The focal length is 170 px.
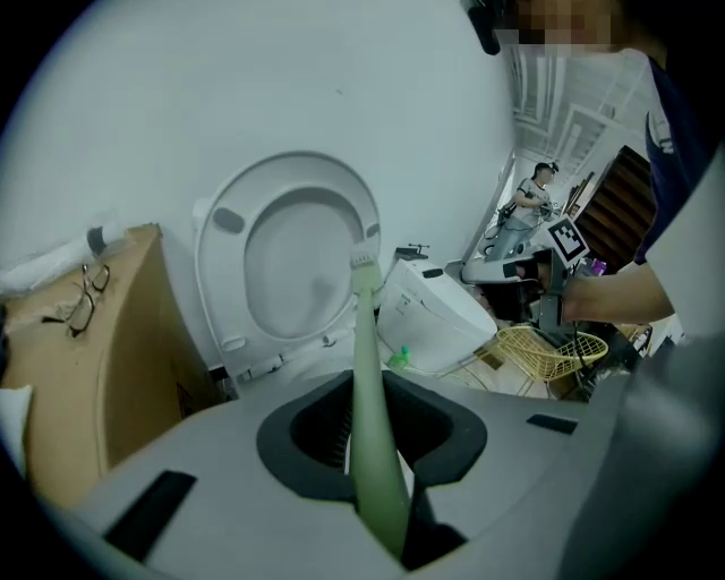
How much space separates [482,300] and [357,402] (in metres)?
0.25

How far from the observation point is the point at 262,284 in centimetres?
25.3

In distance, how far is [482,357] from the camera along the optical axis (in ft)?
3.79

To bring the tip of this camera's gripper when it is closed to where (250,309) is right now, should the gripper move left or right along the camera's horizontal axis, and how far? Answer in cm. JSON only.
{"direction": "left", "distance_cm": 18.6}

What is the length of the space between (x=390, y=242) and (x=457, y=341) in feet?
1.91

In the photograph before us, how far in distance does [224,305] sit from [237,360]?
0.392 feet

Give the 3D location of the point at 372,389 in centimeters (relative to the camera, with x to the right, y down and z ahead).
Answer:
(0.5, 6.2, 9.8)

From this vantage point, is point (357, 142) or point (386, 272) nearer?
point (357, 142)

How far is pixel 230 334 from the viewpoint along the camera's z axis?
228 millimetres

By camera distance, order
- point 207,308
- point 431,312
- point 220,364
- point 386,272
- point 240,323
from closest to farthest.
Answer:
point 207,308, point 240,323, point 220,364, point 431,312, point 386,272

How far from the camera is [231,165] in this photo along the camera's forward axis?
0.26 metres

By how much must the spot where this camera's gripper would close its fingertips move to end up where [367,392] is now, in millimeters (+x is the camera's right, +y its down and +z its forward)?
(-5, 11, -13)

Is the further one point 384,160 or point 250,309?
point 384,160

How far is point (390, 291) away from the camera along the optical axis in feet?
3.10

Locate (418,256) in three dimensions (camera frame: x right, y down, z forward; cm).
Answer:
(33.2, -19.7, 99.3)

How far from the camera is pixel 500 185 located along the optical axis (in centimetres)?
195.2

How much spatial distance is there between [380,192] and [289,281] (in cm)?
52.0

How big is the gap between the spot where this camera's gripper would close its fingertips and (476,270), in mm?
202

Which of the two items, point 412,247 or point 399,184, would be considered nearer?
point 399,184

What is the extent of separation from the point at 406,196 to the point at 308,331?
28.07 inches

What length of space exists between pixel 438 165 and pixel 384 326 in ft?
3.19

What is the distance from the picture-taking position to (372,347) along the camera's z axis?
0.11 meters

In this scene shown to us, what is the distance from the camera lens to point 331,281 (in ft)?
1.19

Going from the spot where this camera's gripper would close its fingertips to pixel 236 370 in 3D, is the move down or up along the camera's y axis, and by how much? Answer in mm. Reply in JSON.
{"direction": "down", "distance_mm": 98}

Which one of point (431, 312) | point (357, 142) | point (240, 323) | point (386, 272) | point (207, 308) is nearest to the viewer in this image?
point (207, 308)

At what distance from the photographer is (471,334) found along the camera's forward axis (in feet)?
2.30

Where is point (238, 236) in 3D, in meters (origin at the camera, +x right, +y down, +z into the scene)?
(-0.158, -0.067, 0.184)
